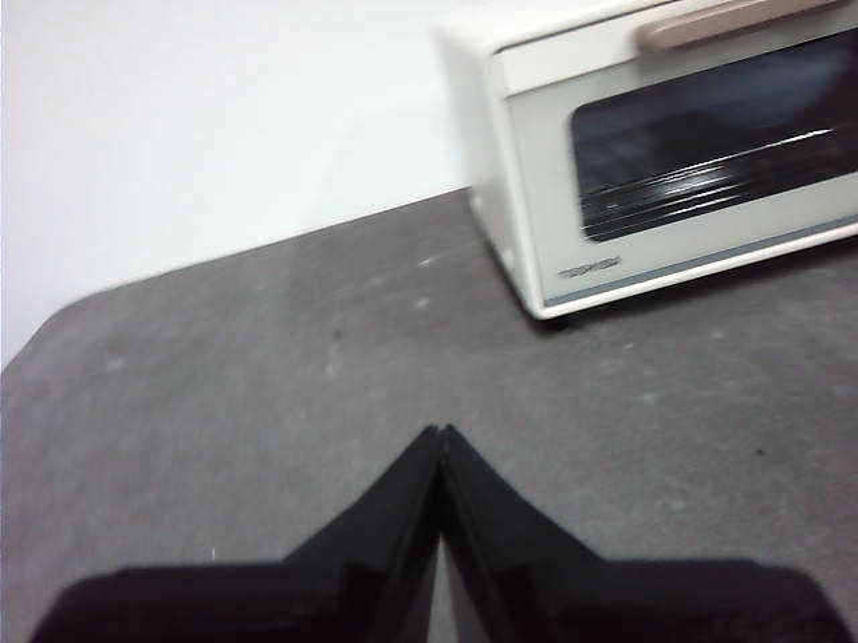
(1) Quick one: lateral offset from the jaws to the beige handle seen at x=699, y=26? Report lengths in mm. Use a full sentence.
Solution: With respect to the gripper tips, the lateral displacement of the beige handle seen at x=699, y=26 is 129 mm right.
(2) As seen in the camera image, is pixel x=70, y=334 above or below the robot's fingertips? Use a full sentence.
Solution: In the camera image, pixel x=70, y=334 is above the robot's fingertips.
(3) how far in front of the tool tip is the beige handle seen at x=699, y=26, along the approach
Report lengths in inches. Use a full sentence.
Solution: The forward distance from the fingertips along the tool axis to the beige handle seen at x=699, y=26 is 9.2 in.
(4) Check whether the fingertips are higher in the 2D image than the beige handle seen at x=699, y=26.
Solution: No.
